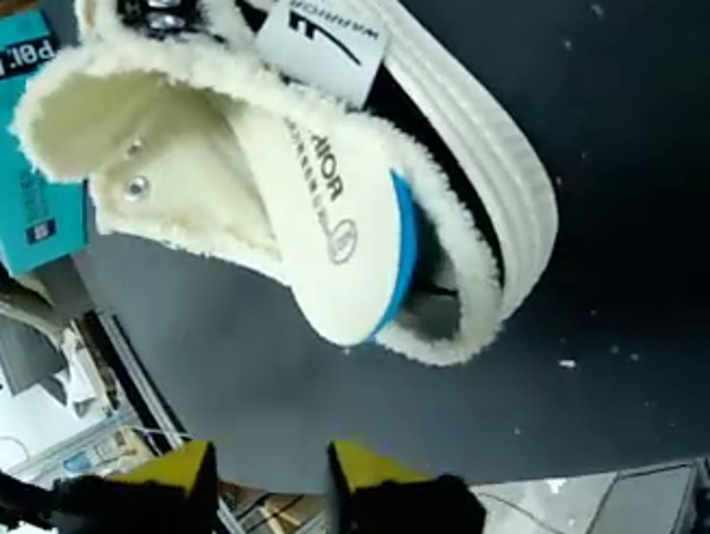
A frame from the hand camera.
- What's the distance from my viewpoint to the surface at column 433, row 370? Tell me briefly.
- Around 21.5 cm.
- the surface at column 192, row 255 or the surface at column 587, row 44 nearer to camera
Tell me briefly.
- The surface at column 587, row 44, by the look of it.
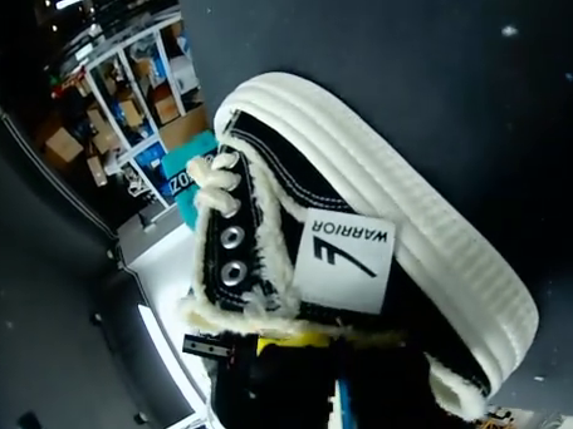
- What's the distance from my viewpoint to the surface at column 138, row 305? Tell me briefly.
- Around 322.8 cm.
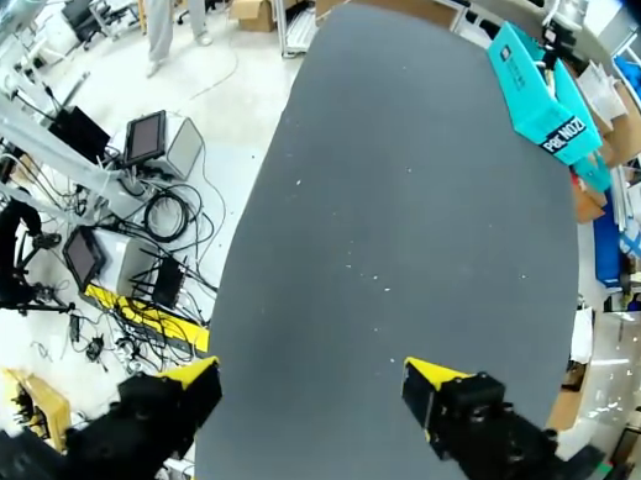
- What's the distance from my viewpoint to the surface at column 318, row 66? Tell me briefly.
- Around 42.4 cm.
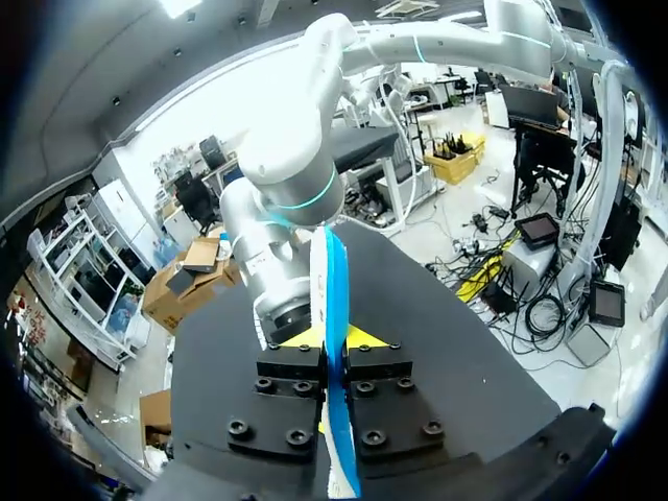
- What's the distance from my viewpoint to the surface at column 391, row 95? Tell me briefly.
- Around 133.4 cm.
